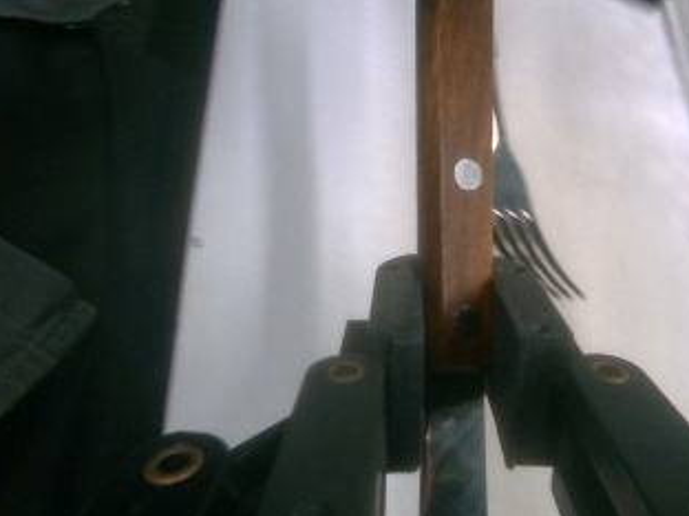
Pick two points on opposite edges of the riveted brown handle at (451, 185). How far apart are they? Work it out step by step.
Actual size ≈ 1.2 cm
Edge pixels: (418, 185), (491, 185)
Apparent size = 491 − 418 = 73 px
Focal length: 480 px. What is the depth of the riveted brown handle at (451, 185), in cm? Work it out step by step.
Distance = focal length × actual size ÷ apparent size = 480 × 1.2 ÷ 73 = 7.9 cm
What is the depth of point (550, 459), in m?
0.071
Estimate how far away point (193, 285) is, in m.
0.132
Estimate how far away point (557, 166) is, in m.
0.199
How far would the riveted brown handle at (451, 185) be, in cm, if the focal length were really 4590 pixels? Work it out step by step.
Distance = focal length × actual size ÷ apparent size = 4590 × 1.2 ÷ 73 = 75.5 cm
